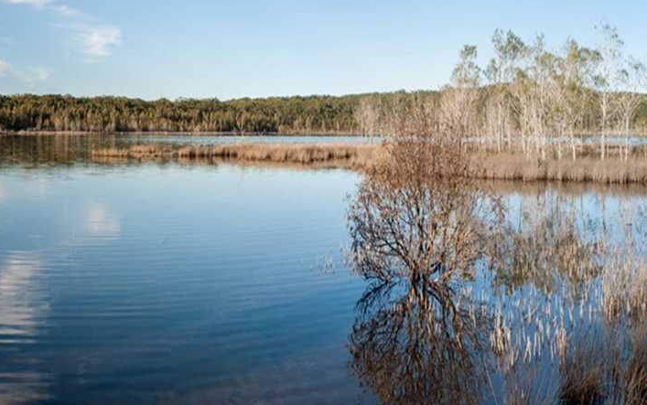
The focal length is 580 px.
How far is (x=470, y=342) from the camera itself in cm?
782

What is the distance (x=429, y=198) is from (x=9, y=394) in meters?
6.98

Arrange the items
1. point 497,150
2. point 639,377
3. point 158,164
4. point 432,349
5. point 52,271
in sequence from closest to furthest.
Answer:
point 639,377 → point 432,349 → point 52,271 → point 158,164 → point 497,150

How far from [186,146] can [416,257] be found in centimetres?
5846

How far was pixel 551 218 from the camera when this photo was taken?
18431mm

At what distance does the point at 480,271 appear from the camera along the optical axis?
38.9ft

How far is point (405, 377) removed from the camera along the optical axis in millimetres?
6733

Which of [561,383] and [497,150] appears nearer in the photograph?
[561,383]

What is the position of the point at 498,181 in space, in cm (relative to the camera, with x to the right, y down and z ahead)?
(981, -118, 3259)

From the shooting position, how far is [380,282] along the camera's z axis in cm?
1093

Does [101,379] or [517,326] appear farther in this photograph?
[517,326]

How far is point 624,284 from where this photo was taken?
9.36 metres

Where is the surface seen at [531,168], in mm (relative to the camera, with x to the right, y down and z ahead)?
(12024, -1958, 33652)

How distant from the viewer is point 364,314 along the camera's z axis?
29.8ft

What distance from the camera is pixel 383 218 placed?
10.4 metres

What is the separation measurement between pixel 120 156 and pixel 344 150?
21.4 m

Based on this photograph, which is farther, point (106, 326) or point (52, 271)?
point (52, 271)

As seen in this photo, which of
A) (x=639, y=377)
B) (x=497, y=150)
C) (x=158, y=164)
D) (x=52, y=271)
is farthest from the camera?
(x=497, y=150)

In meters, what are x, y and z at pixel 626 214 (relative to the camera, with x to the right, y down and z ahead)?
(10.06, 0.40, 19.32)

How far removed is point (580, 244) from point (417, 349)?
321 inches

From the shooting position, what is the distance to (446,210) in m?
10.1

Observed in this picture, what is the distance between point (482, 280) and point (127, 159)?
41.9 meters

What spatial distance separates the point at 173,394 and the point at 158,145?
212ft
